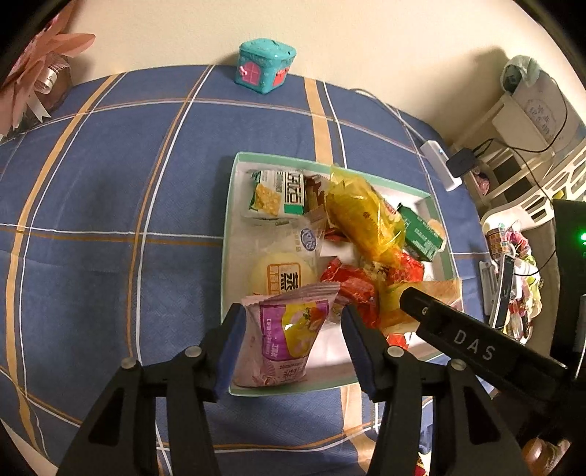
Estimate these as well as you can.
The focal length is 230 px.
> Of the two, the pink-purple packet near (282, 340) and the point at (470, 338), which is closest to the camera?
The nearer to the camera, of the pink-purple packet near (282, 340) and the point at (470, 338), is the point at (470, 338).
> What's the z-distance of the point at (357, 339) from the camera?
In camera coordinates, the point at (357, 339) has a depth of 0.088 meters.
> Note to self: check how much farther the teal toy box near (265, 66) is from the camera than the point at (382, 396).
The depth of the teal toy box near (265, 66) minus the depth of the point at (382, 396) comes out to 0.198 meters.
> Which one is more distant from the lens: the point at (478, 211) or the point at (155, 109)?
Of the point at (478, 211) and the point at (155, 109), the camera is farther from the point at (478, 211).
